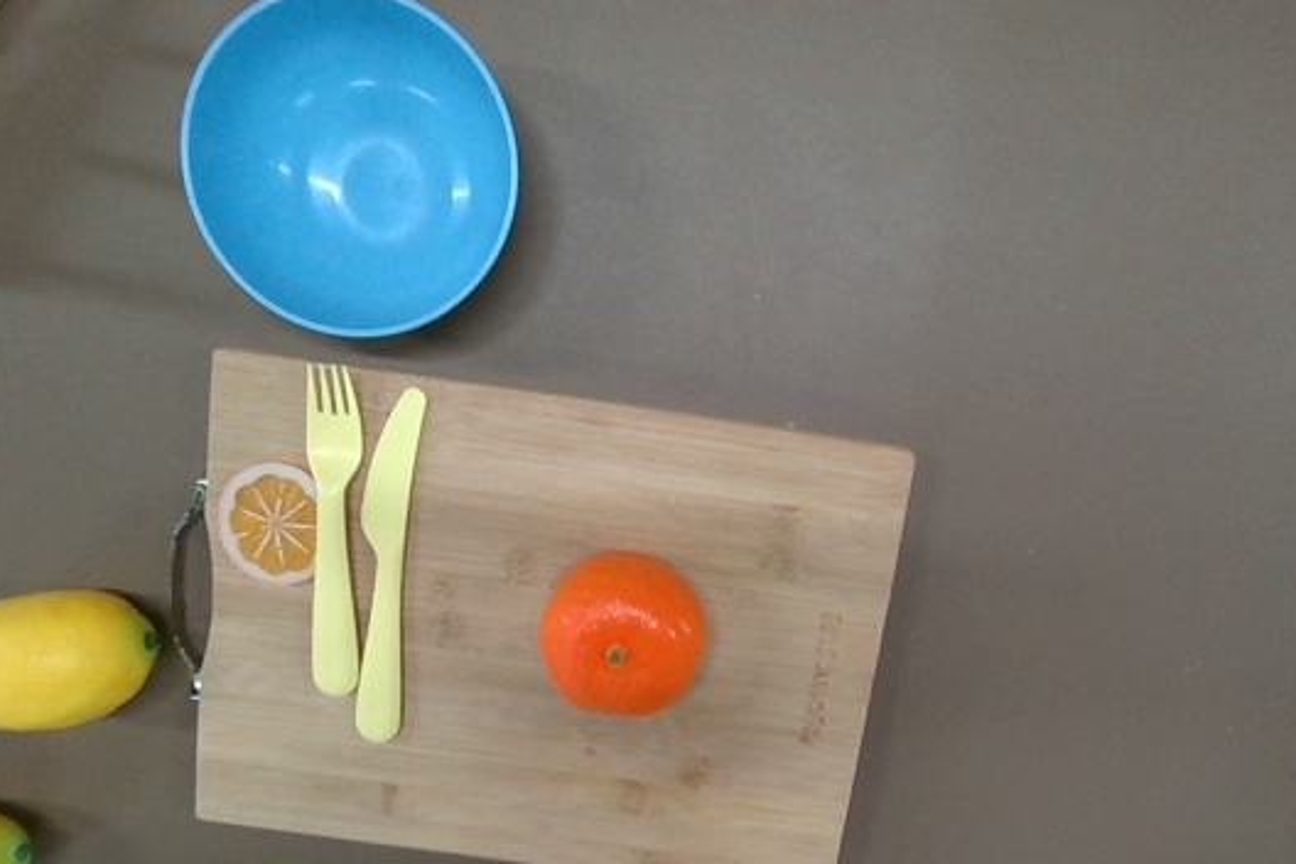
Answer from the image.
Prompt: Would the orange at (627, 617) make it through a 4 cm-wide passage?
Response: Nope

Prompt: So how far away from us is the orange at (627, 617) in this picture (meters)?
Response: About 0.406 m

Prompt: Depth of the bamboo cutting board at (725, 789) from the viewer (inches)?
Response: About 19.0 in

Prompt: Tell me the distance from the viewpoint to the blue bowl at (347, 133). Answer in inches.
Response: About 16.2 in

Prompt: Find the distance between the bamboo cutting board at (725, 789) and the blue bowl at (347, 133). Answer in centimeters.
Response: About 35.2 cm

